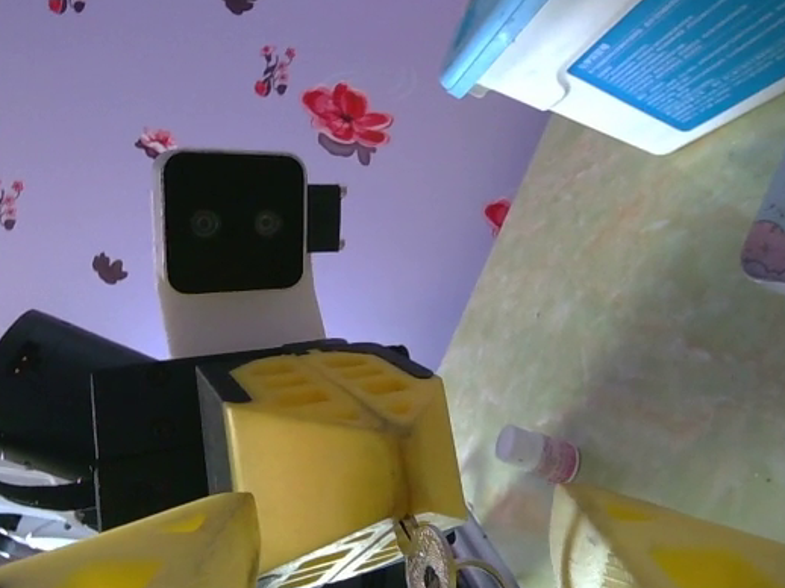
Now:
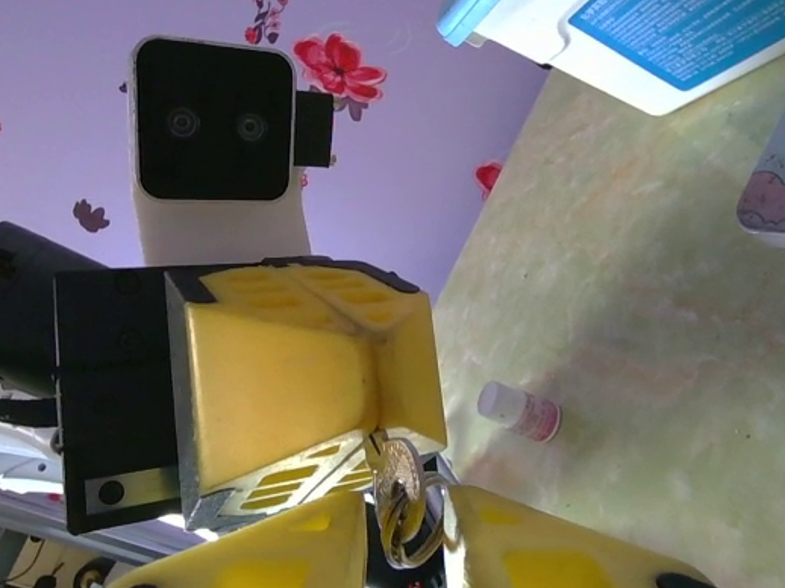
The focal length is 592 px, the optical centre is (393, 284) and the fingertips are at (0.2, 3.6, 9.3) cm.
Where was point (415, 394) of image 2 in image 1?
[438, 481]
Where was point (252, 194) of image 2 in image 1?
[269, 284]
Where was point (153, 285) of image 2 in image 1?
[183, 377]
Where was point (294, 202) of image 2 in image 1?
[308, 287]
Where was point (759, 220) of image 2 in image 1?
[763, 269]
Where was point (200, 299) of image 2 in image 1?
[236, 398]
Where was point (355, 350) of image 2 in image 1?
[382, 445]
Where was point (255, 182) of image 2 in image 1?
[271, 273]
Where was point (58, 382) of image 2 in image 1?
[96, 472]
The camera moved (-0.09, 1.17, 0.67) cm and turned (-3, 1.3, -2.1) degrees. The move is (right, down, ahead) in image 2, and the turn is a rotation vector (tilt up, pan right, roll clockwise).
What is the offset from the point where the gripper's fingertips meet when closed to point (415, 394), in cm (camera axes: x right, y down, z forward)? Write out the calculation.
In image 1: (438, 481)
Lens distortion: small
With the camera's turn undone = (438, 481) rotated by (3, -1.3, 2.1) degrees = (417, 448)
Shift in y = 448 - 394 = 54 px
Pixels from centre = 448 - 284 = 164 px
Depth = (focal length × move down - pixels from centre × move ahead) / shift = (592 × 1.17 - 164 × 0.67) / 54 = (692.64 - 109.88) / 54 = 582.76 / 54 = 10.8 cm
Right of the camera = (x - centre x) × depth / focal length = (415 - 393) × 10.8 / 592 = 0.4 cm
Down from the camera = (y - centre y) × depth / focal length = (394 - 284) × 10.8 / 592 = 2.0 cm
From the fingertips = (right, down, depth) - fingertips = (0.4, 2.0, 10.8) - (0.2, 3.6, 9.3) = (0.2, -1.6, 1.5) cm
Between the fingers? no
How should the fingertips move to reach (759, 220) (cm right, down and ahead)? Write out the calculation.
In image 1: (763, 269)
Lens distortion: small
With the camera's turn undone = (763, 269) rotated by (3, -1.3, 2.1) degrees = (746, 252)
Shift in y = 252 - 220 = 32 px
Pixels from centre = 252 - 284 = -32 px
Depth = (focal length × move down - pixels from centre × move ahead) / shift = (592 × 1.17 - (-32) × 0.67) / 32 = (692.64 - (-21.44)) / 32 = 714.08 / 32 = 22.3 cm
Right of the camera ≈ 14.0 cm
Down from the camera ≈ -2.4 cm
From the fingertips = (right, down, depth) - fingertips = (14.0, -2.4, 22.3) - (0.2, 3.6, 9.3) = (13.8, -6.0, 13.0) cm
Between the fingers? no
